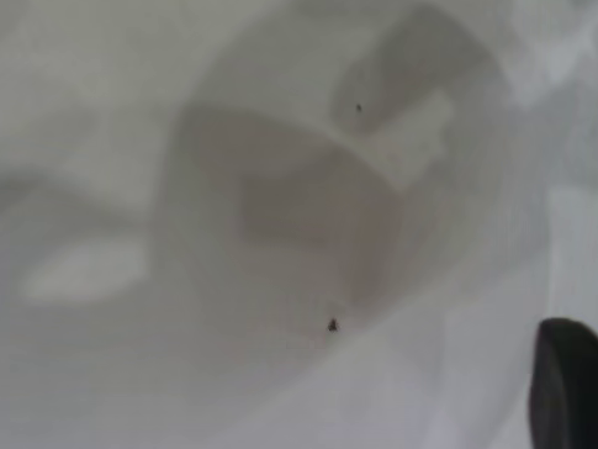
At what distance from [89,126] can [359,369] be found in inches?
5.31

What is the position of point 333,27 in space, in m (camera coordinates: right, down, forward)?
(0.014, -0.078, 0.297)

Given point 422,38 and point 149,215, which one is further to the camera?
point 422,38

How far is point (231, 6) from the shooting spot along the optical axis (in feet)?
0.917

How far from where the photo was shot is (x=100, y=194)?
256 millimetres

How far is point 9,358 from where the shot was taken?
0.792ft

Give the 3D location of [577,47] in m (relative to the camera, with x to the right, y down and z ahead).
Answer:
(0.133, -0.084, 0.354)

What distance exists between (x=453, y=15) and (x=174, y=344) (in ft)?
0.595

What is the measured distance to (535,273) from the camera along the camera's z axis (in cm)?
33.7

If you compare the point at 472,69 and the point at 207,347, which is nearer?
the point at 207,347

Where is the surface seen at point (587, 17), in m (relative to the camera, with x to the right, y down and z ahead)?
(0.139, -0.100, 0.358)

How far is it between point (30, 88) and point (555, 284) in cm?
23.5

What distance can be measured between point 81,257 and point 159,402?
56 millimetres

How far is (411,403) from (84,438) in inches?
4.97

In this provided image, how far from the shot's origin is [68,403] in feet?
0.814

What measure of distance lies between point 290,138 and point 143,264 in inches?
2.86

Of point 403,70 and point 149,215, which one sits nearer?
point 149,215

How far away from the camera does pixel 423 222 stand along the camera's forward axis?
31.2cm

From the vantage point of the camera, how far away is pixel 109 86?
0.259 meters

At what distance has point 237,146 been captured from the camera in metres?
0.278

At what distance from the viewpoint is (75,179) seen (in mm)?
253
